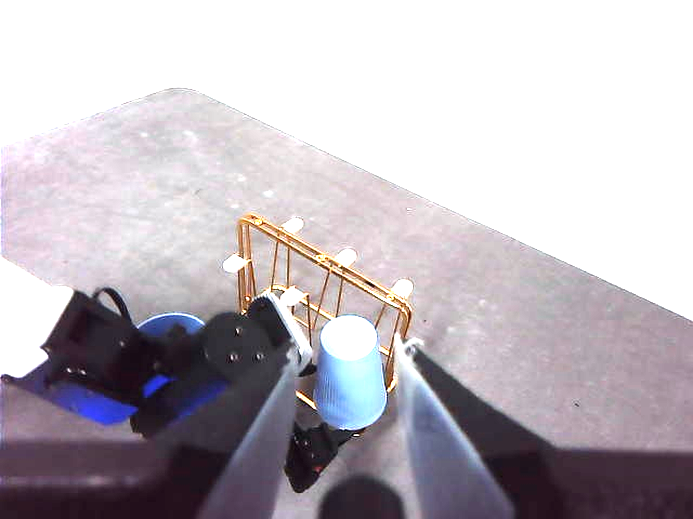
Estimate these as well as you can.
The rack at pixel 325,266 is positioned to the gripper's left.
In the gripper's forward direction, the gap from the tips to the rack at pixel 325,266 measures 0.392 meters.
